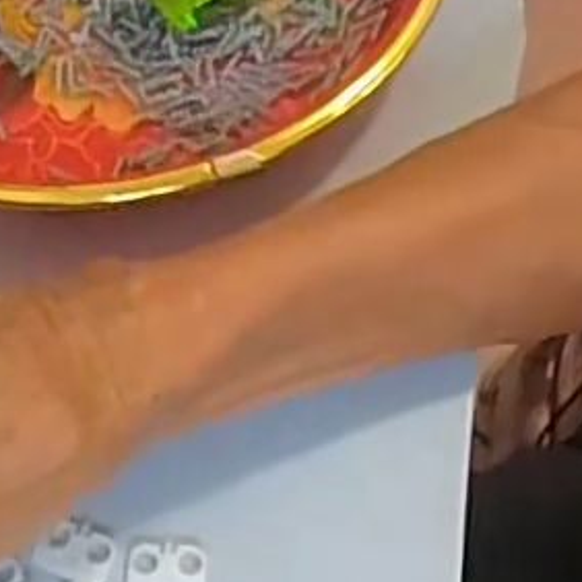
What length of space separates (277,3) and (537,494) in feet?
0.84

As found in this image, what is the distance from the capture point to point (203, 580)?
0.911 feet

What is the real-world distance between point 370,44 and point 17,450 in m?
0.18

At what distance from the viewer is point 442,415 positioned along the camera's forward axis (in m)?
0.30

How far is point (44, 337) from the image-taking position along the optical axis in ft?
0.76

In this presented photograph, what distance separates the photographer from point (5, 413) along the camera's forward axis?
219 millimetres

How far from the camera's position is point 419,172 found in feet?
0.94

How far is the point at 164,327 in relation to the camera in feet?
0.80

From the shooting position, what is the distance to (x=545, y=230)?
27.9cm

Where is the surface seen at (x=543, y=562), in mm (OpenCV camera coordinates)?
(101, 109, 509)

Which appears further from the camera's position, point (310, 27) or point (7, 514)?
point (310, 27)

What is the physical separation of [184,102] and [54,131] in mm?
38

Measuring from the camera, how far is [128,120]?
338 mm

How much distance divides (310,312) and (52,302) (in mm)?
57

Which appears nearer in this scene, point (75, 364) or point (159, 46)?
point (75, 364)

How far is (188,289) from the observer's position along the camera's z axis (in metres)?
0.25

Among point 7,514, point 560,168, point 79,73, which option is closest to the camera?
point 7,514

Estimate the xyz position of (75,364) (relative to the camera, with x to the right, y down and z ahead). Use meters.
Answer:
(-0.041, 0.014, 0.231)

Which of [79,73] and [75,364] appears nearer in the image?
[75,364]

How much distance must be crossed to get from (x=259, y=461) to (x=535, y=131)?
10.3 centimetres

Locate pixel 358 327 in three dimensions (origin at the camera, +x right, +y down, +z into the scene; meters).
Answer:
(0.015, 0.008, 0.271)

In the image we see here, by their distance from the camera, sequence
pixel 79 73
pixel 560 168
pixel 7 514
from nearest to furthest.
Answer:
pixel 7 514
pixel 560 168
pixel 79 73

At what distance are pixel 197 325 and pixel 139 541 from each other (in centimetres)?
6.4
